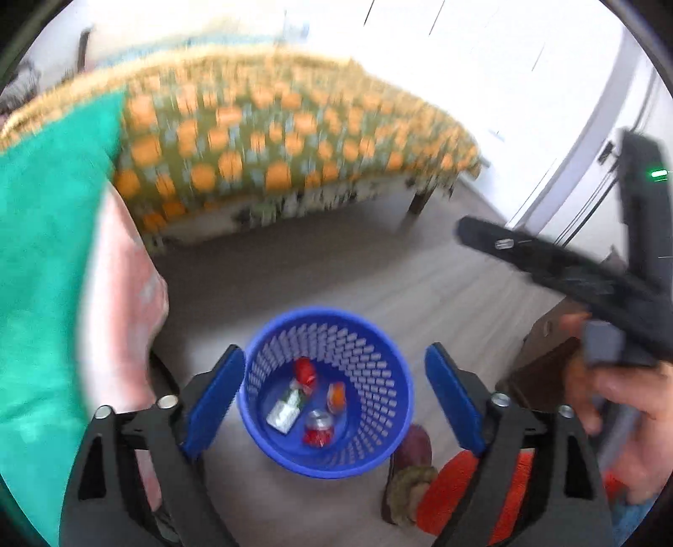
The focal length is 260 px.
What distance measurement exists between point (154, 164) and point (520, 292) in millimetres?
1463

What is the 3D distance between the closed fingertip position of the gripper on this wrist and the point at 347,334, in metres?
0.314

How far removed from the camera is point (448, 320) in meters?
0.815

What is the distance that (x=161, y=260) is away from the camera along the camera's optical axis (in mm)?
650

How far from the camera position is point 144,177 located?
293mm

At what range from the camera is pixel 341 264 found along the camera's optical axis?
831 millimetres

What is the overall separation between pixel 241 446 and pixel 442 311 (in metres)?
0.734

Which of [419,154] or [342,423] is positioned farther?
[419,154]

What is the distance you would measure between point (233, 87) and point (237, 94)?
0.048 m

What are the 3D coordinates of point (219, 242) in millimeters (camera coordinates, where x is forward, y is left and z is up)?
(750, 365, 128)

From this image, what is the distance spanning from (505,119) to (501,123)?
0.037 meters

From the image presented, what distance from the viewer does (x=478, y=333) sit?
0.818 meters

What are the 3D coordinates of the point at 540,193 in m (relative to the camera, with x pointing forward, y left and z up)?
(1.113, -1.226, 0.532)

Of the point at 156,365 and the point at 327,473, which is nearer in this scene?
the point at 327,473

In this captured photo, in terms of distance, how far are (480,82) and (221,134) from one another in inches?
66.01

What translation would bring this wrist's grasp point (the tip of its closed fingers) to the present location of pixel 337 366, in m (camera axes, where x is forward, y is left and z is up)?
(0.388, -0.005, -0.140)

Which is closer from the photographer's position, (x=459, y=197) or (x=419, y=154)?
(x=419, y=154)

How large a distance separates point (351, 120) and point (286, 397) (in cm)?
60.9

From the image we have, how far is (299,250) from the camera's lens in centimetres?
81.8

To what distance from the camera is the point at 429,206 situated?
124.5cm

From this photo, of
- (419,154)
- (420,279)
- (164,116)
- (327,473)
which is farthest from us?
(420,279)

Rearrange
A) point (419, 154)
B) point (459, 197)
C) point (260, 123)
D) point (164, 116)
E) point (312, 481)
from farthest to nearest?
point (459, 197), point (419, 154), point (312, 481), point (260, 123), point (164, 116)

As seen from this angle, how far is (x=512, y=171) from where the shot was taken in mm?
1198

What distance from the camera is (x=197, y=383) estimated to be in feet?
0.261

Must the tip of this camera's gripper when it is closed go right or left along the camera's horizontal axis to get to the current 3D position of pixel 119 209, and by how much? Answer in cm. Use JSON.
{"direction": "left", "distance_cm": 19.9}

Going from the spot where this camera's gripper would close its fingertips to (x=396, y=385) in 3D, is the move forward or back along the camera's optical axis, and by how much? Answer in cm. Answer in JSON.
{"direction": "forward", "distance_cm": 25.5}

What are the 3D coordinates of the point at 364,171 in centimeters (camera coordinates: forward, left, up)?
(52.3, -6.2, 24.3)
